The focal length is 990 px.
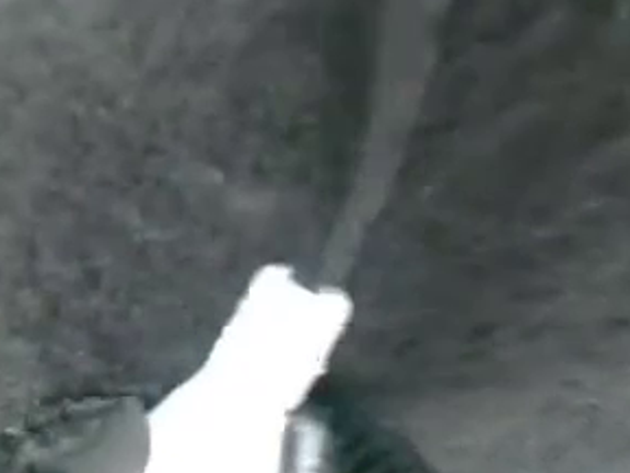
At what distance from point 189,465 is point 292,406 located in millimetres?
15

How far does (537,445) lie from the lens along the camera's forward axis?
0.390 ft

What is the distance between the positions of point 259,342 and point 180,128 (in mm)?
27

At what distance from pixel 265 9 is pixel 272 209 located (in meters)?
0.02

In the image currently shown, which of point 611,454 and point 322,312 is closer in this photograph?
point 322,312

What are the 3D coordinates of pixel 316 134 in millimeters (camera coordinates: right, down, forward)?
(0, -9, 86)

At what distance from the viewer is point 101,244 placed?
0.09 metres

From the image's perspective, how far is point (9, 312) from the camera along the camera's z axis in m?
0.09

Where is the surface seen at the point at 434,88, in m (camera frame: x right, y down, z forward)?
(0.010, -0.012, 0.085)

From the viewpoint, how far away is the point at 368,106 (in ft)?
0.28

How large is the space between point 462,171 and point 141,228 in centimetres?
2.9

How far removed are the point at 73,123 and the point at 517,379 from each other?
5.7cm

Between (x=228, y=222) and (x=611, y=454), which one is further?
(x=611, y=454)

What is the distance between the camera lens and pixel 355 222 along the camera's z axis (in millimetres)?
93

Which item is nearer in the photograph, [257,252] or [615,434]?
[257,252]

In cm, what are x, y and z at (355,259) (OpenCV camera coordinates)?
(0.4, 0.2, 9.6)

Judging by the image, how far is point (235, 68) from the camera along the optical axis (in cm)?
8.0

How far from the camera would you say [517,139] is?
3.51 inches

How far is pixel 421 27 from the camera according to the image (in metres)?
0.08

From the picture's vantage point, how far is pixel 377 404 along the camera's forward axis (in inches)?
4.29
